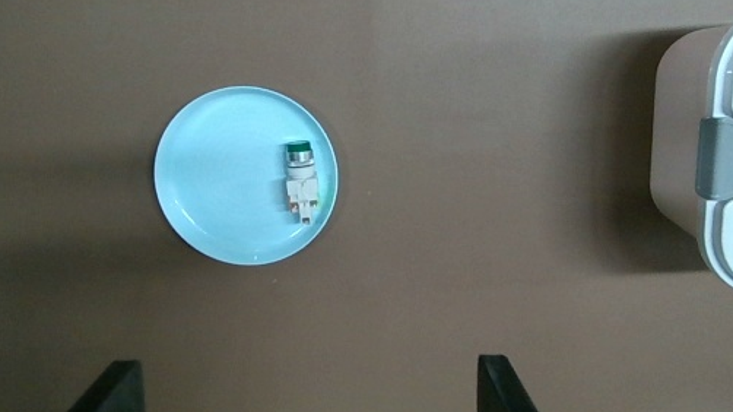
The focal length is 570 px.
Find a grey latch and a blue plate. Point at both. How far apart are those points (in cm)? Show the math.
Grey latch: at (726, 139), depth ≈ 42.6 cm
Blue plate: at (219, 171), depth ≈ 57.8 cm
Difference across the image ≈ 41.9 cm
Depth difference = 57.8 − 42.6 = 15.2 cm
Straight-line distance = √(difference across the image² + depth difference²) = √(41.9² + 15.2²) = 44.6 cm
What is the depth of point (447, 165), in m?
0.586
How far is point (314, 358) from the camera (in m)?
0.625
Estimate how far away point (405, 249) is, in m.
0.602
